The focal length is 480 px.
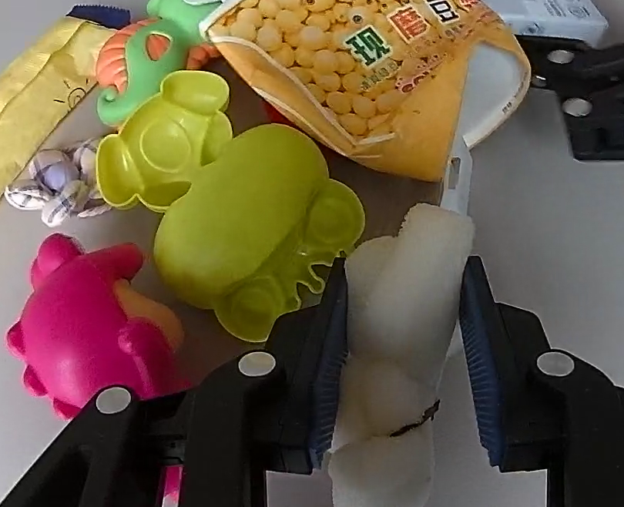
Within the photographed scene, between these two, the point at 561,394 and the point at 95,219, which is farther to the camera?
the point at 95,219

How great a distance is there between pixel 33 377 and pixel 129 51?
0.331 ft

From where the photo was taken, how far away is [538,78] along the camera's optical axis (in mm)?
138

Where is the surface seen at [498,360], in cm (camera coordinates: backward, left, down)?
(-8.0, -3.3, 2.0)

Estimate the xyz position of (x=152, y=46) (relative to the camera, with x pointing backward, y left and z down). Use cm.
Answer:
(-13.7, 5.4, -6.3)

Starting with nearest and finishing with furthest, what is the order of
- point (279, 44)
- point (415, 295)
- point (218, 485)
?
point (218, 485), point (415, 295), point (279, 44)

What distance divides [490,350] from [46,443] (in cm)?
12.0

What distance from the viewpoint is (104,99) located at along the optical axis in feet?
0.477

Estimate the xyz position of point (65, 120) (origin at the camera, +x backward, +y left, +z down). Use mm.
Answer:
(-158, 95, -45)

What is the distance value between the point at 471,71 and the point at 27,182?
5.63 inches

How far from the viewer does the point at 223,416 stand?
0.072 m

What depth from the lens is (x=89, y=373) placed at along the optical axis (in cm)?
9.3

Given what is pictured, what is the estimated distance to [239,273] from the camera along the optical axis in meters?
0.115

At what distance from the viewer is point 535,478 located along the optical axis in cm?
11.3

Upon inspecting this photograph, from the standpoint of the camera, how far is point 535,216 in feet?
0.486

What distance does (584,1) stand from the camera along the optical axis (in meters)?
0.165

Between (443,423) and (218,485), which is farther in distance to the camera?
(443,423)

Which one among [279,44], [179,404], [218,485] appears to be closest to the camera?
[218,485]

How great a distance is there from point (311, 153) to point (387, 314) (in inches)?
1.86

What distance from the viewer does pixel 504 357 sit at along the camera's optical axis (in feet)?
0.264

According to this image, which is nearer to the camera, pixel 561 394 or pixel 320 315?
pixel 561 394

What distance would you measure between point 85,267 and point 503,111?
12.9 cm
